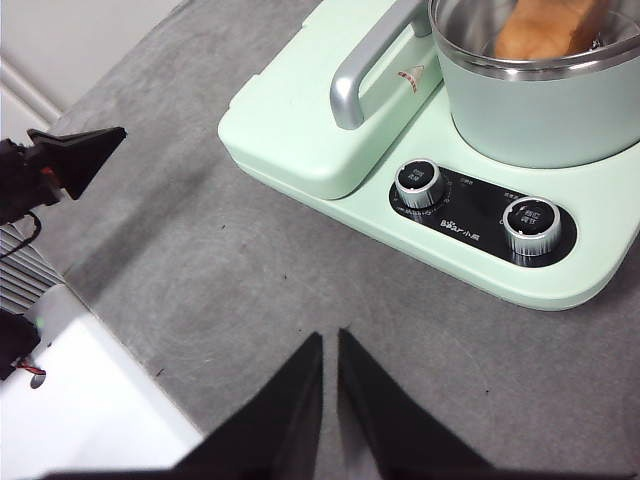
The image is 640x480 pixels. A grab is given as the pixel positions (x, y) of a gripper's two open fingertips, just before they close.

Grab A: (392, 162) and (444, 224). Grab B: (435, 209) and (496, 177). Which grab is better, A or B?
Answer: A

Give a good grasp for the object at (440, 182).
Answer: [[401, 156], [446, 222]]

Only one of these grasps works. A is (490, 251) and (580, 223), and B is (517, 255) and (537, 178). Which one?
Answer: A

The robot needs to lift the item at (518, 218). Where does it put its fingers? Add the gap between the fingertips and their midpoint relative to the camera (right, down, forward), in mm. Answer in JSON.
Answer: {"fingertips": [[486, 232], [580, 230]], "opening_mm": 54, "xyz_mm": [130, -4, 290]}

